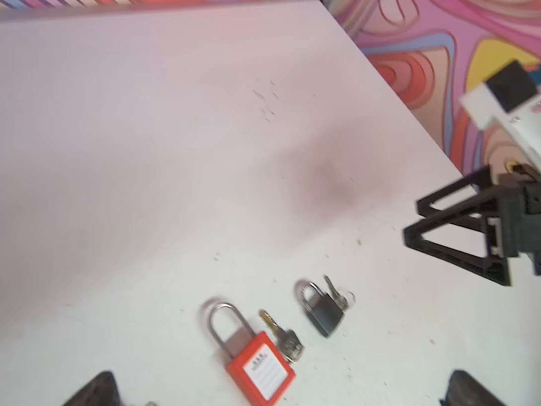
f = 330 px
[request] I need the 3D location of the orange plastic padlock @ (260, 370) in the camera's coordinate frame (x right, y down, z forward). What is it in meters?
[reply] (-0.017, 0.128, 0.272)
